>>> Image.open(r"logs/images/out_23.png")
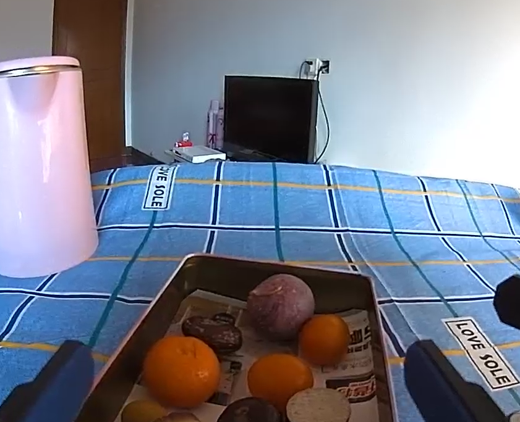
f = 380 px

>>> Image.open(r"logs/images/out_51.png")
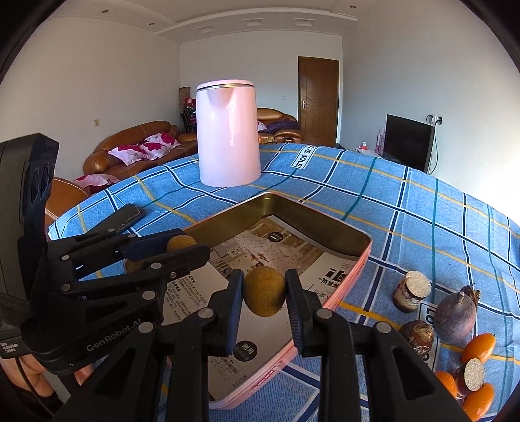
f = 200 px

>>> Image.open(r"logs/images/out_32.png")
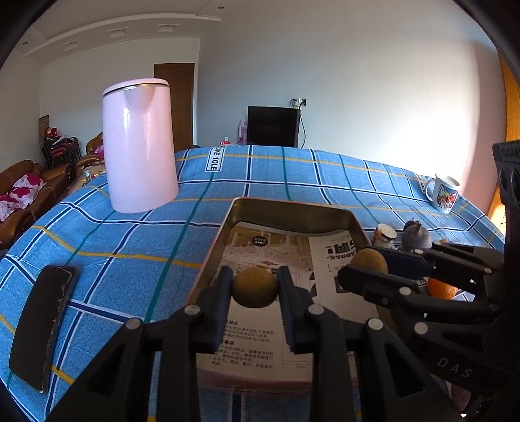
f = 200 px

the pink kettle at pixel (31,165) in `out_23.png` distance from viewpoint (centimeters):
30.4
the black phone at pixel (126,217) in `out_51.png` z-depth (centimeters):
28.5
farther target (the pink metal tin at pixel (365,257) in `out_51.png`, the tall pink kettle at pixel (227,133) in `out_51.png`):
tall pink kettle
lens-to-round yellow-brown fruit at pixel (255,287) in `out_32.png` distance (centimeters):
10.3
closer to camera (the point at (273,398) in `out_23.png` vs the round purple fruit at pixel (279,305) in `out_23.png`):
point at (273,398) in `out_23.png`
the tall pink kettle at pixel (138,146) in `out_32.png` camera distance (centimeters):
24.6
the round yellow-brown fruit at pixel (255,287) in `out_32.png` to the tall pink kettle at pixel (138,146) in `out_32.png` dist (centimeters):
26.9
